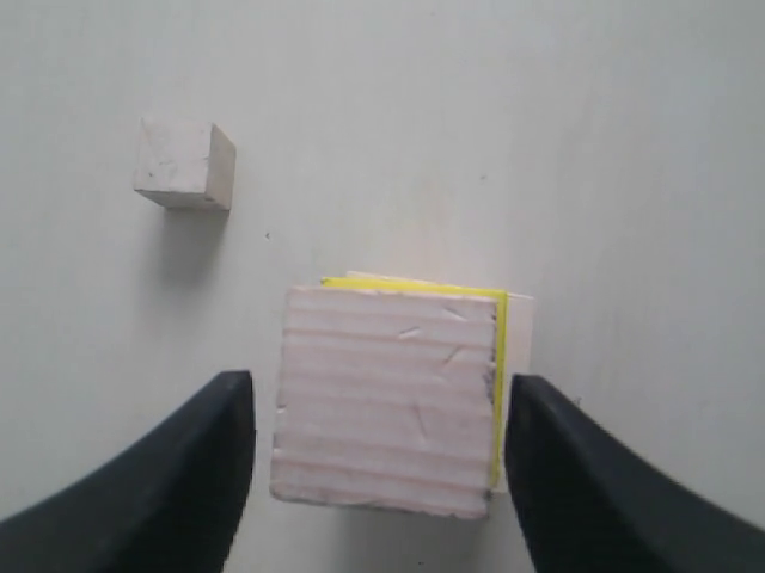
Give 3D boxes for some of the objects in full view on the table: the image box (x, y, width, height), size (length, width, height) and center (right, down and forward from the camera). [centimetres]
- small white cube: [134, 118, 101, 92], [4.2, 4.1, 4.1], [-10.5, -6.3, 32.2] cm

